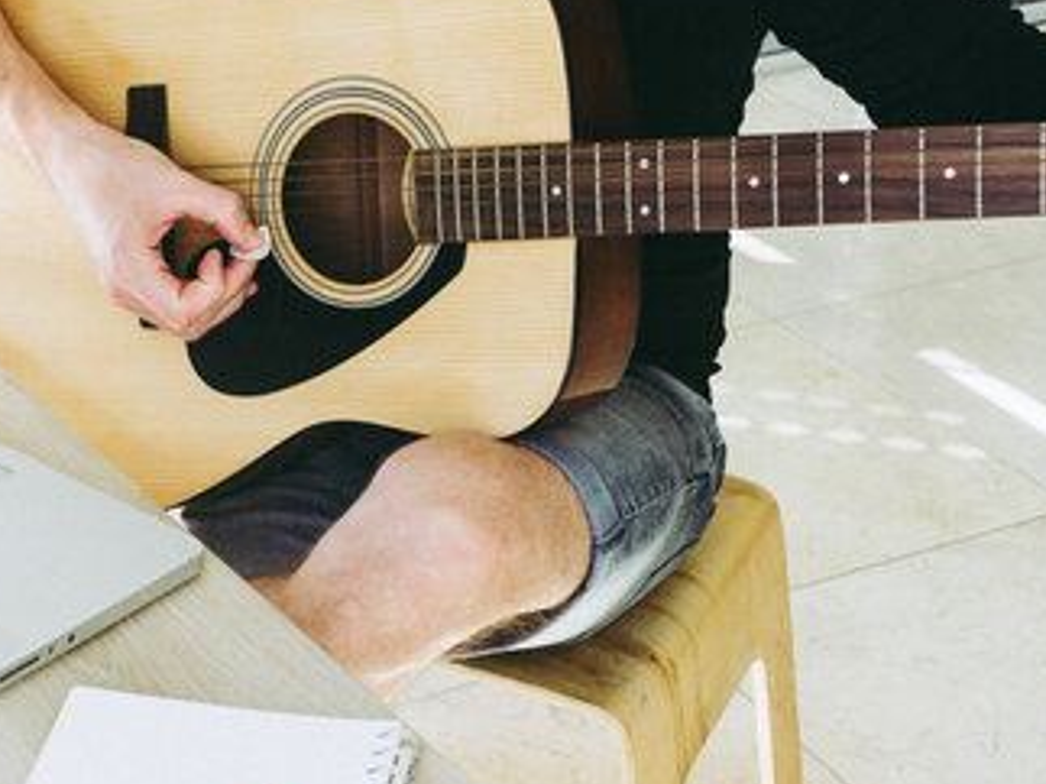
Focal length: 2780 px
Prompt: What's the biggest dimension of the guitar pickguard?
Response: Somewhere around 0.2 m.

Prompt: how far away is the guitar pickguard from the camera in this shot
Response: Roughly 1.8 m from the viewpoint.

